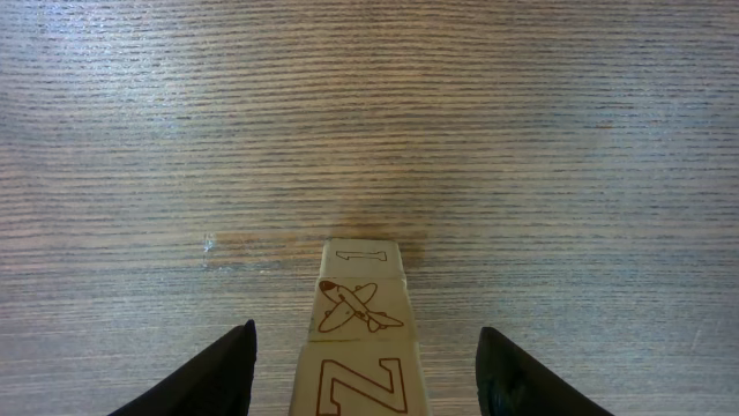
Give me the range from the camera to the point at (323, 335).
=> 9.7 centimeters
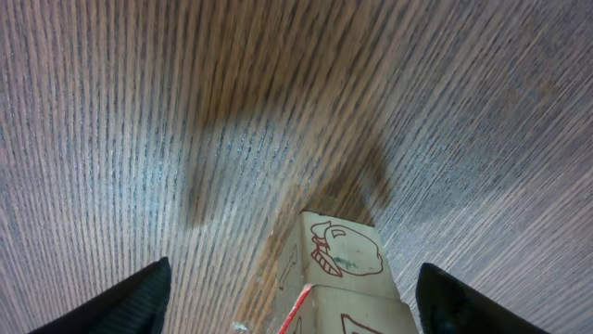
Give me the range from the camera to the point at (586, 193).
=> 10.5 centimeters
